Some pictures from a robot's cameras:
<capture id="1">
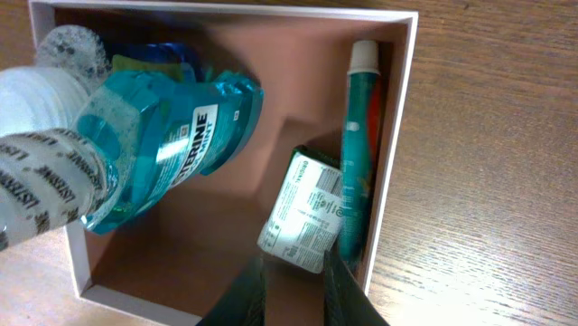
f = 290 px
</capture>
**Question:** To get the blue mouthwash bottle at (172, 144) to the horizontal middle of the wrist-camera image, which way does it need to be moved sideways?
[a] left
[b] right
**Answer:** [b] right

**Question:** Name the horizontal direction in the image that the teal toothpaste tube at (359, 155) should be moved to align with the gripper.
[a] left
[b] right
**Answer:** [a] left

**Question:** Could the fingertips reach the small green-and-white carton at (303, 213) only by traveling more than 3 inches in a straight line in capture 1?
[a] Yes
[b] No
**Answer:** [a] Yes

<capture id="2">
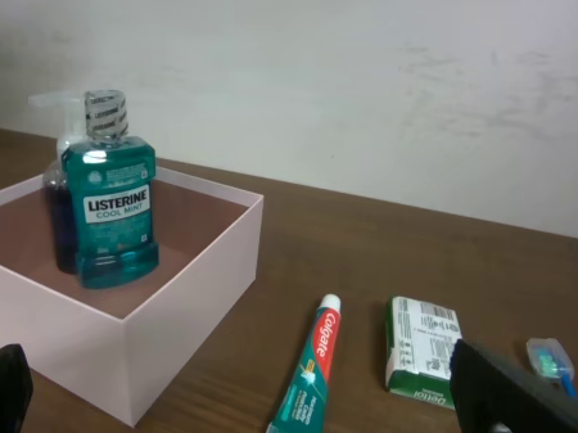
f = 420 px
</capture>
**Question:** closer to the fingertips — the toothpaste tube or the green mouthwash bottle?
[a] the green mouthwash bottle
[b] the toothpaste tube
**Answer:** [b] the toothpaste tube

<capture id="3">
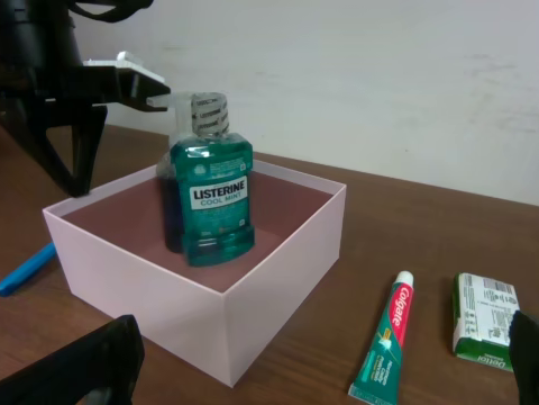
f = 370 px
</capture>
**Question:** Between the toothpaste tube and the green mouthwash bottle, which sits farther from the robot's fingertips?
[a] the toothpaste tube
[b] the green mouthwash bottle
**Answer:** [b] the green mouthwash bottle

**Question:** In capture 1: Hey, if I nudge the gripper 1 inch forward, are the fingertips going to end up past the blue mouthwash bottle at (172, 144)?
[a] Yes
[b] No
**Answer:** [b] No

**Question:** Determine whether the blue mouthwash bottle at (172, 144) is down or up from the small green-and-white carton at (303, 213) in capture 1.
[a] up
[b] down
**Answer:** [a] up

